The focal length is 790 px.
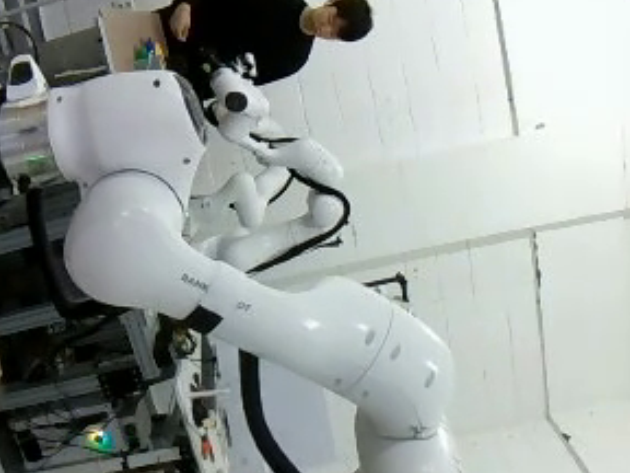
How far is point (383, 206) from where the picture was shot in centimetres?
374.4

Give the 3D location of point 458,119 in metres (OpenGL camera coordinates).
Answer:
(0.660, 0.553, -3.631)

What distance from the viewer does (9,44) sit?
3.212 meters

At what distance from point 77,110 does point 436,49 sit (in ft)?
10.059

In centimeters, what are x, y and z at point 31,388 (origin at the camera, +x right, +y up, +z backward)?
(-97.9, -50.4, -258.3)

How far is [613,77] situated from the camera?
140.43 inches

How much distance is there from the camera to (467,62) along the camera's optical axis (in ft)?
11.639

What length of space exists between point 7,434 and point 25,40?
171.8 cm

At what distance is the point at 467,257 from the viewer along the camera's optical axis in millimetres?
3831

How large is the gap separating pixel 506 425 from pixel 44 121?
382.8 cm

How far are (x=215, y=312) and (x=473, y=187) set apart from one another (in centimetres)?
322.0

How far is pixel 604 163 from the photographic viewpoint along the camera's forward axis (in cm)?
369.2

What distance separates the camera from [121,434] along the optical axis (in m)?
2.675

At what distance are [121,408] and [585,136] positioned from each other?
96.51 inches

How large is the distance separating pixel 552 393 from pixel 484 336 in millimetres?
520

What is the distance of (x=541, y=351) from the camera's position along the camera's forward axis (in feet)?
13.041

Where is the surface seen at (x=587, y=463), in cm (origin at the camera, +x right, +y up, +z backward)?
(133.2, -106.1, -358.2)

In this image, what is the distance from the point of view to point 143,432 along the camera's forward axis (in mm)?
2702
